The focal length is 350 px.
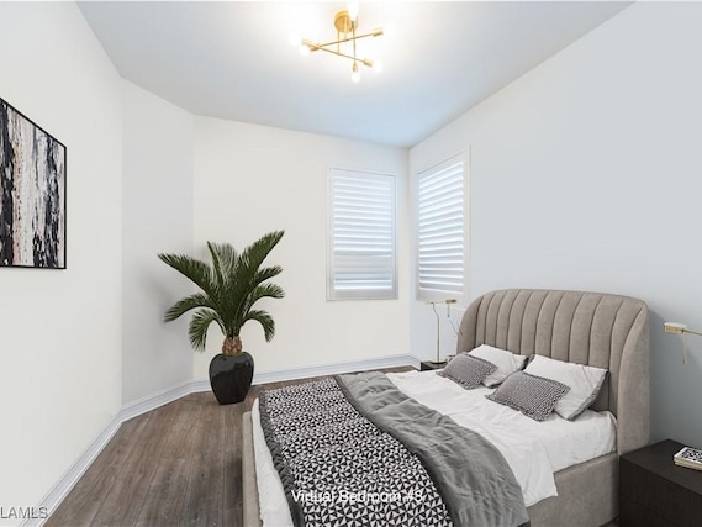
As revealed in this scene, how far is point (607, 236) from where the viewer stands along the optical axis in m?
2.39

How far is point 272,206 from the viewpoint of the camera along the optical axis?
4.24 meters

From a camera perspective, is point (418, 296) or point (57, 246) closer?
point (57, 246)

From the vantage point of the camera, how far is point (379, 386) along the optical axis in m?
2.40

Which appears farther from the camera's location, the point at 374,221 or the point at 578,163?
the point at 374,221

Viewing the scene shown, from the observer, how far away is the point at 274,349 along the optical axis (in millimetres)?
4222

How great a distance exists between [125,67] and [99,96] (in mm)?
472

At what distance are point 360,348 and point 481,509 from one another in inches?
130

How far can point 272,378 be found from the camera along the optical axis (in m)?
4.20

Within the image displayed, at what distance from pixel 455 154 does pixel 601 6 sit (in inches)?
70.0

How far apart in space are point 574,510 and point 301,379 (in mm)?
3038

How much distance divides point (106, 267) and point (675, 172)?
13.2 feet

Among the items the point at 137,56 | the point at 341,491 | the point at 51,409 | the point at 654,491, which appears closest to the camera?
the point at 341,491

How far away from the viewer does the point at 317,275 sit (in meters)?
4.45

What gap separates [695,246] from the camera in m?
1.93

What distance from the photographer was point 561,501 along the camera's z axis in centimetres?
172

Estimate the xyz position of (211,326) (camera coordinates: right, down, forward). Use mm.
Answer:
(-1555, 703, 3963)

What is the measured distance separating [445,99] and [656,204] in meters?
2.05

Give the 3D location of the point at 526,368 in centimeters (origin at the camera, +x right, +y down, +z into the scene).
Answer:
(123, 74, 246)

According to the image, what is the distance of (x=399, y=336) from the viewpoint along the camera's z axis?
4904mm

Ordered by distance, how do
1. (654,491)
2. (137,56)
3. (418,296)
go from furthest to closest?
(418,296), (137,56), (654,491)

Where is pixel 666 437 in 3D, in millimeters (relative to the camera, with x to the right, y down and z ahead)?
(1876, 1033, 2064)

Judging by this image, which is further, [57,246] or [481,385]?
[481,385]
